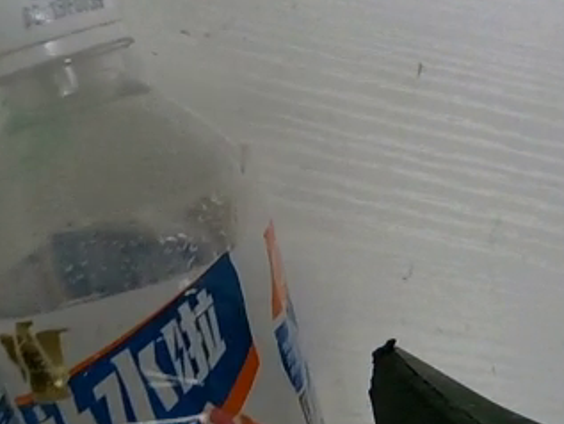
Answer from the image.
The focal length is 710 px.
Point (523, 282) is less than 30 centimetres from camera, true?
yes

Give me the depth of point (420, 355). Measure in centimeters. Just the number.
19.9

How far away does point (531, 2) sit from the point where this was shot (centimeters)? Just the number.
17.7

